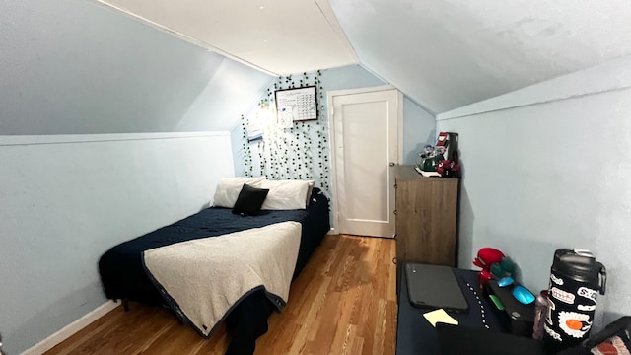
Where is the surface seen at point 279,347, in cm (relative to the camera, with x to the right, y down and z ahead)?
(-25, 118, 170)

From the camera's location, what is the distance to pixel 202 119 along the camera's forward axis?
3068mm

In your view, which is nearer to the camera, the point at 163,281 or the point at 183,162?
the point at 163,281

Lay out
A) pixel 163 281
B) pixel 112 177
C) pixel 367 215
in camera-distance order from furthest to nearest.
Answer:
1. pixel 367 215
2. pixel 112 177
3. pixel 163 281

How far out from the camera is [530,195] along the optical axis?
3.19ft

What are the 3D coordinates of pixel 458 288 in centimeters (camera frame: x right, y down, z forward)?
(65, 50, 112)

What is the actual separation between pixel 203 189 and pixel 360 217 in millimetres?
2173

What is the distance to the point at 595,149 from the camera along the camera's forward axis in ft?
2.18

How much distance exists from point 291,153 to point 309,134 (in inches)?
14.9

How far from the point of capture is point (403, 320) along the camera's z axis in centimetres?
95

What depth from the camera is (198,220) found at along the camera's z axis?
2826 mm

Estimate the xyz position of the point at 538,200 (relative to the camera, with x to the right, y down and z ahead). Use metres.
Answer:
(0.84, 0.09, 0.92)

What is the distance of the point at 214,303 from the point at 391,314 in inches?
53.2

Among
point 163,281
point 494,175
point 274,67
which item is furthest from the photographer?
point 274,67

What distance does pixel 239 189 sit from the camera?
325cm

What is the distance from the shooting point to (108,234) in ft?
7.23

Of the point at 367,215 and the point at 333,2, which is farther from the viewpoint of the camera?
the point at 367,215

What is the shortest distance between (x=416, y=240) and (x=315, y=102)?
2.14 meters

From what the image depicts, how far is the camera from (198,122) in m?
3.07

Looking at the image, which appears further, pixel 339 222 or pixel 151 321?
pixel 339 222

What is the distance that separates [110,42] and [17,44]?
41cm

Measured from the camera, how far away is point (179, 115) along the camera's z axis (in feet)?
8.89

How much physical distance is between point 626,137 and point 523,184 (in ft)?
1.59
